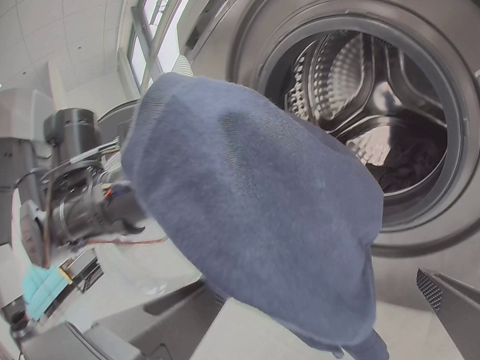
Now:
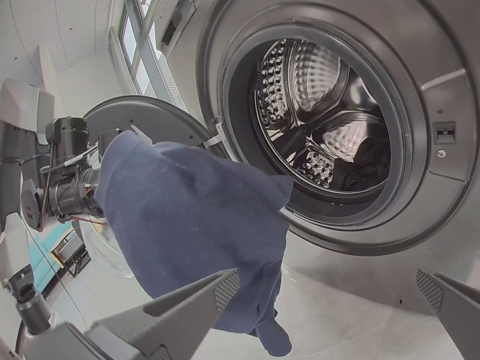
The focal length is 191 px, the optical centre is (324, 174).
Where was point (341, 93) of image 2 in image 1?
[366, 98]
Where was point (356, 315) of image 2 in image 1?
[394, 325]
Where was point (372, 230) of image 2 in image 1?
[422, 227]
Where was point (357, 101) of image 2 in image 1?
[381, 106]
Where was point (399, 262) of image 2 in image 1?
[447, 260]
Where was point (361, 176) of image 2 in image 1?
[396, 178]
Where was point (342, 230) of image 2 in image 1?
[387, 232]
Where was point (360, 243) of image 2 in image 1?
[405, 244]
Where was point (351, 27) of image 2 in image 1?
[406, 18]
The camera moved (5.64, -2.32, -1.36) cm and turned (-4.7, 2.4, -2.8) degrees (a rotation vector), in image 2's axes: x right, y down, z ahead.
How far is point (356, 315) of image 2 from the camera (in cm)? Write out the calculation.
Match in image 1: (394, 325)
Lens distortion: too large to triangulate
Estimated depth ≈ 43.9 cm
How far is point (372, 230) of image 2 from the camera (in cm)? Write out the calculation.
Match in image 1: (422, 227)
Lens distortion: too large to triangulate
Estimated depth ≈ 29.3 cm
